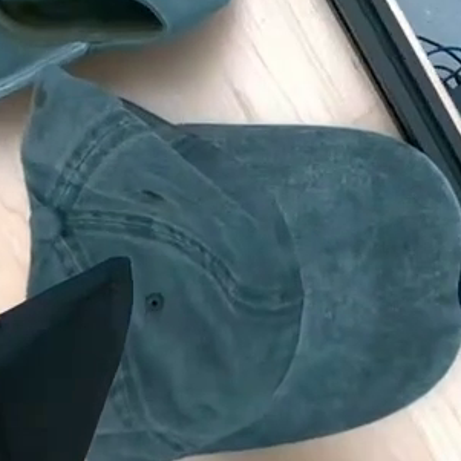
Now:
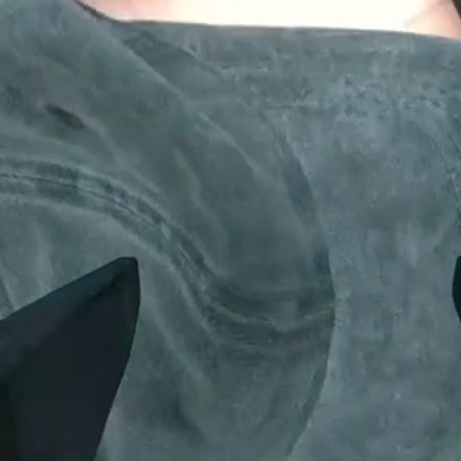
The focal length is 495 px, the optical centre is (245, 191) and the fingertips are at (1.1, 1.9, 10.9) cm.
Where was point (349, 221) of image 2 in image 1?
[312, 250]
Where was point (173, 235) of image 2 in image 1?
[212, 259]
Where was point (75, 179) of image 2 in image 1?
[150, 224]
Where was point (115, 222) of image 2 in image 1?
[175, 250]
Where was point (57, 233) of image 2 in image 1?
[137, 255]
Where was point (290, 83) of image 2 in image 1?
[279, 169]
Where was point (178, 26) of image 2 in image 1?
[212, 127]
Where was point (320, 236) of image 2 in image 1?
[294, 259]
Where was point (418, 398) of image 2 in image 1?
[354, 353]
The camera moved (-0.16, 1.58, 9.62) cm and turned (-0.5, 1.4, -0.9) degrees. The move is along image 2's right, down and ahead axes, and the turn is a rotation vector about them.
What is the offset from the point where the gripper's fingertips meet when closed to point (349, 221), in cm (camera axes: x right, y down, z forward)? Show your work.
Same point in image 1: (312, 250)
Lens distortion: small
Without the rotation = (312, 250) rotated by (0.5, -1.4, 0.9) degrees = (299, 246)
Parallax in x = 299 − 349 = -50 px
Pixels from centre = 299 − 245 = 54 px
Depth = (focal length × move right − pixels from centre × move ahead) / parallax = (495 × (-0.16) − 54 × 9.62) / (-50) = (-79.2 − 519.48) / (-50) = -598.68 / (-50) = 12.0 cm
Right of the camera = (x − centre x) × depth / focal length = (349 − 245) × 12.0 / 495 = 2.5 cm
Down from the camera = (y − centre y) × depth / focal length = (221 − 191) × 12.0 / 495 = 0.7 cm
Offset = (right, down, depth) − fingertips = (2.5, 0.7, 12.0) − (1.1, 1.9, 10.9) = (1.4, -1.2, 1.1) cm
Between the fingers? maybe
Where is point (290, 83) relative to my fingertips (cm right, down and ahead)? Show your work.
Same point in image 1: (279, 169)
Lens distortion: small
Without the rotation = (279, 169) rotated by (0.5, -1.4, 0.9) degrees = (267, 165)
Parallax in y = 165 − 83 = 82 px
Pixels from centre = 165 − 191 = -26 px
Depth = (focal length × move down − pixels from centre × move ahead) / parallax = (495 × 1.58 − (-26) × 9.62) / 82 = (782.1 − (-250.12)) / 82 = 1032.22 / 82 = 12.6 cm
Right of the camera = (x − centre x) × depth / focal length = (290 − 245) × 12.6 / 495 = 1.1 cm
Down from the camera = (y − centre y) × depth / focal length = (83 − 191) × 12.6 / 495 = -2.7 cm
Offset = (right, down, depth) − fingertips = (1.1, -2.7, 12.6) − (1.1, 1.9, 10.9) = (0.0, -4.6, 1.7) cm
Between the fingers? no
